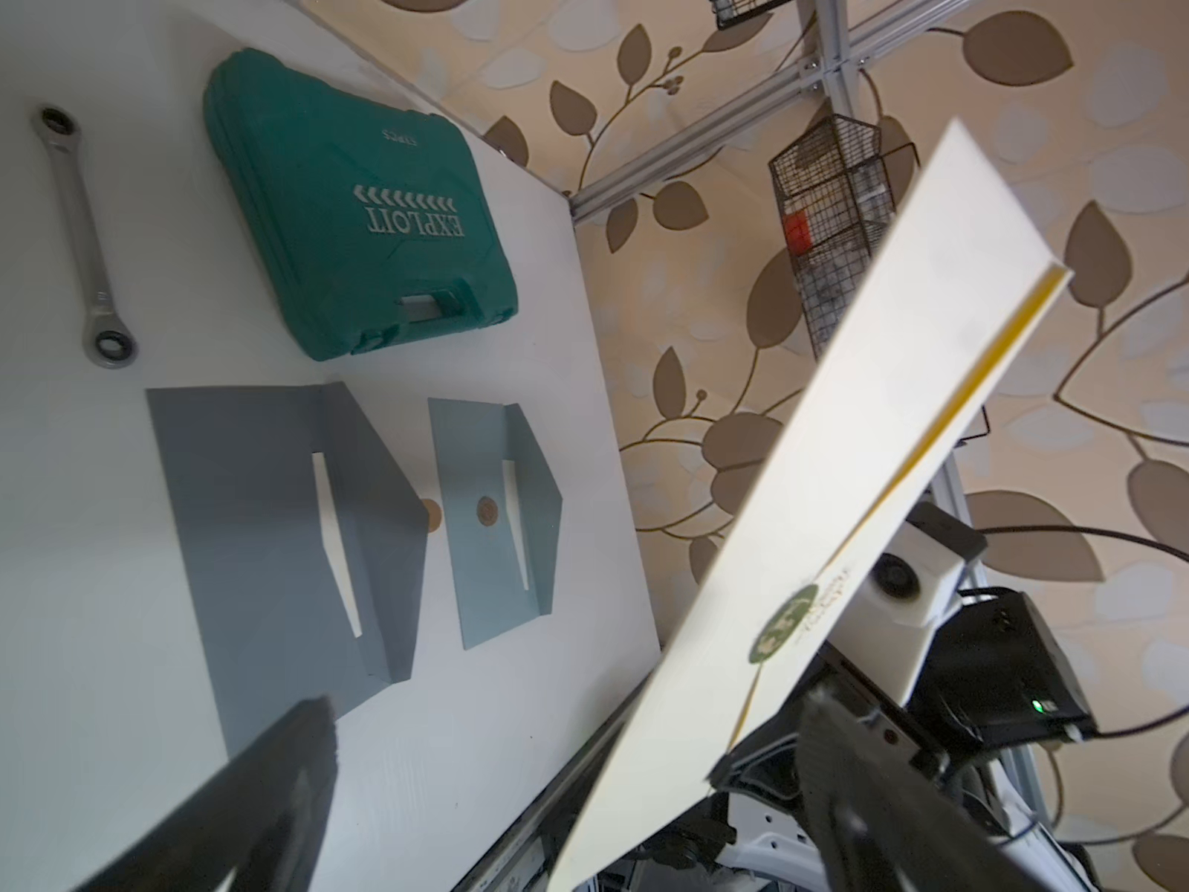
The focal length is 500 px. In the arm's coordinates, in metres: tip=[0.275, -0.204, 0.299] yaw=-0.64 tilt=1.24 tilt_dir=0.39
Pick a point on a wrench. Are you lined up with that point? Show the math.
Wrench: pixel (112, 348)
Going straight down, the gripper lands at: (70, 726)
Error right in the image ~ -0.047 m (measured parallel to the ground, though from here the point appears right of the landing spot)
Error up in the image ~ 0.175 m
Image right, in the arm's axes = (cos(yaw), sin(yaw)) = (cos(-0.64), sin(-0.64)) = (0.802, -0.597)
Image up, in the arm's axes = (-sin(yaw), cos(yaw)) = (0.597, 0.802)
Move = error right * image right + error up * image up = -0.047 * (0.802, -0.597) + 0.175 * (0.597, 0.802) = (0.067, 0.168) m
Target = tip + move = (0.275, -0.204) + (0.067, 0.168) = (0.342, -0.036) m
Length of the move = sqrt(0.067**2 + 0.168**2) = 0.181 m
Lined up (within 0.02 m)? 0.181 >= 0.02, so no
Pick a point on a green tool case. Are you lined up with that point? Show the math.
Green tool case: pixel (355, 181)
Going straight down, the gripper lands at: (70, 726)
Error right in the image ~ 0.028 m
Error up in the image ~ 0.345 m
Image right, in the arm's axes = (cos(yaw), sin(yaw)) = (cos(-0.64), sin(-0.64)) = (0.802, -0.597)
Image up, in the arm's axes = (-sin(yaw), cos(yaw)) = (0.597, 0.802)
Move = error right * image right + error up * image up = 0.028 * (0.802, -0.597) + 0.345 * (0.597, 0.802) = (0.228, 0.260) m
Target = tip + move = (0.275, -0.204) + (0.228, 0.260) = (0.503, 0.056) m
Length of the move = sqrt(0.228**2 + 0.260**2) = 0.346 m
Lined up (within 0.02 m)? 0.346 >= 0.02, so no
